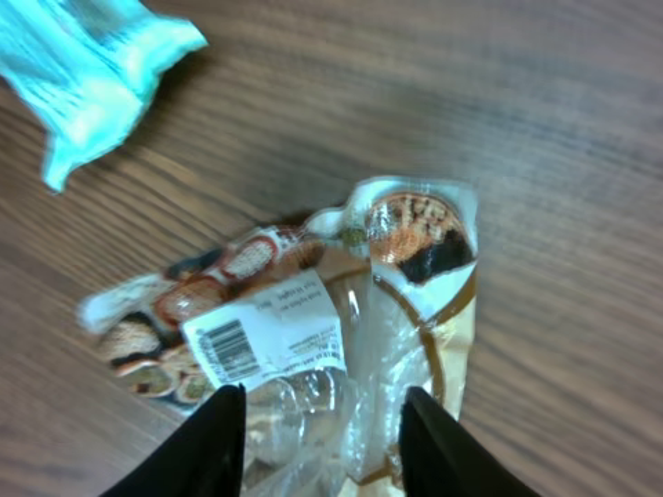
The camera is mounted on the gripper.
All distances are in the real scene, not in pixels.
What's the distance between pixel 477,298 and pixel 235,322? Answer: 9.9 cm
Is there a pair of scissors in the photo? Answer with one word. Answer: No
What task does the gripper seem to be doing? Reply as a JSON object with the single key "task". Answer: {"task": "picking up a plastic package from a wooden surface"}
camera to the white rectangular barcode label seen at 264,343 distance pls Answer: 15.2 cm
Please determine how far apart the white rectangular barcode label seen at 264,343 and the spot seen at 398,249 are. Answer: 5.9 cm
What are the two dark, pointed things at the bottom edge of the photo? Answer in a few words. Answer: The gripper's fingers
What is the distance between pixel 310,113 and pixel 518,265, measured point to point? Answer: 10.5 cm
